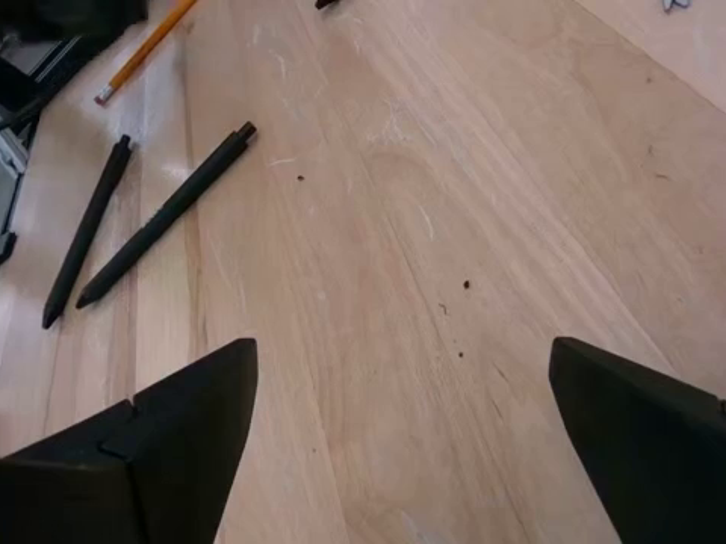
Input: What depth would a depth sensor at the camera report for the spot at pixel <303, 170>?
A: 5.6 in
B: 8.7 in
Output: B
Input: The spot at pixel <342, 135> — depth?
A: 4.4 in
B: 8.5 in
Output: B
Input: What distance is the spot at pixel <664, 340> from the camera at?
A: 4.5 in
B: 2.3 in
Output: A
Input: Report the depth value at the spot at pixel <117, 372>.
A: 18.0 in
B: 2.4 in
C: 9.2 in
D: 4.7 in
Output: C
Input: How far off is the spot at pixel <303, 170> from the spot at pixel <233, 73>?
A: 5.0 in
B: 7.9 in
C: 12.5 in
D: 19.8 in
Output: A
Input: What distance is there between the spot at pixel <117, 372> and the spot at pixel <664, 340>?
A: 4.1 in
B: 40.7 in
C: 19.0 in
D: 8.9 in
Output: D
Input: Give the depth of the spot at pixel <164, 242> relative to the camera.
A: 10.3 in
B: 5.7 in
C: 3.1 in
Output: A
